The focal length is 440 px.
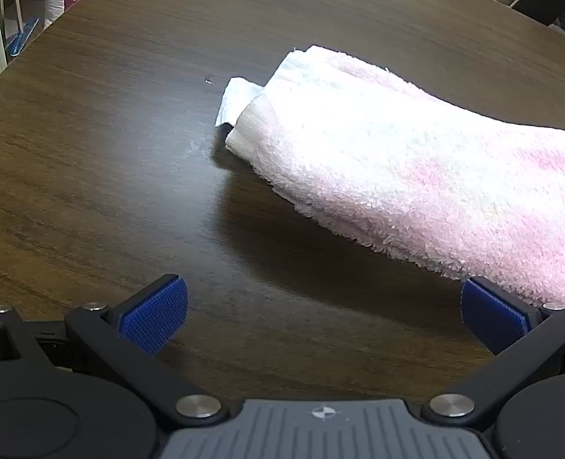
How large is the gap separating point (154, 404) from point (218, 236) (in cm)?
13.3

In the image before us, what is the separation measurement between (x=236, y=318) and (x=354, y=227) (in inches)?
2.64

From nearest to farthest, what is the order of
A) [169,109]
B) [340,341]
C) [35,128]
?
[340,341] → [35,128] → [169,109]

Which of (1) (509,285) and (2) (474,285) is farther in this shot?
(1) (509,285)

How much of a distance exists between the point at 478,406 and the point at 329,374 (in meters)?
0.115

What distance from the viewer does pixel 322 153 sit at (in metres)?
0.188

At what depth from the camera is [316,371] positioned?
172 millimetres

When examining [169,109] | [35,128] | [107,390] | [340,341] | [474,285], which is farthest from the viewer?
[169,109]

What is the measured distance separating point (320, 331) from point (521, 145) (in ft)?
0.571

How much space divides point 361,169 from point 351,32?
0.619ft

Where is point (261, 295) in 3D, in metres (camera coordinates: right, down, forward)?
(-0.009, 0.028, 0.186)

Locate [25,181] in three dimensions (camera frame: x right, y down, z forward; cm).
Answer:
(-12.8, -1.9, 18.8)

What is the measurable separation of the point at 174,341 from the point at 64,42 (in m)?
0.212

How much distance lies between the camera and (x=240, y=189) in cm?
21.5

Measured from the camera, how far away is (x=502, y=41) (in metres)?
0.397

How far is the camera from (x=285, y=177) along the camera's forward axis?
0.183m

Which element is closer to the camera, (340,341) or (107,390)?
(107,390)

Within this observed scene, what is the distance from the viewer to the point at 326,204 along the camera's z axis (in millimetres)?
185

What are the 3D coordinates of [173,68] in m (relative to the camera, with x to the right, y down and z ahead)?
(-0.071, -0.099, 0.254)

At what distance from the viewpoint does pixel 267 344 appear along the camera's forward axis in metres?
0.174

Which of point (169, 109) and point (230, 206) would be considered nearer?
point (230, 206)

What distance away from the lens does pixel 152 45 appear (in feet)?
0.862

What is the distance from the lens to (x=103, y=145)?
0.690ft
